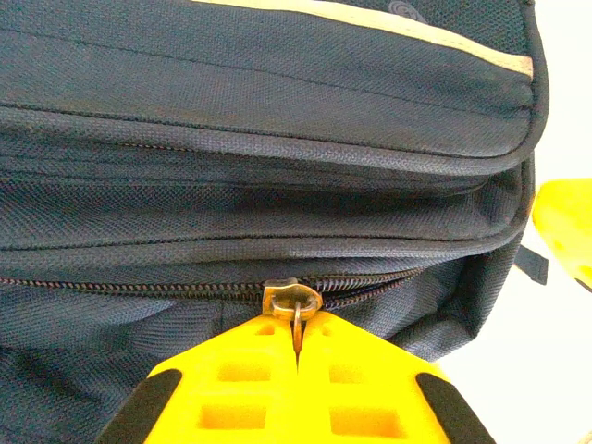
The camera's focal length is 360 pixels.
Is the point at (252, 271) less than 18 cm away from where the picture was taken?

Yes

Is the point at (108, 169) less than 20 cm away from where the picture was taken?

Yes

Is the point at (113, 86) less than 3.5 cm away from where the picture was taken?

No

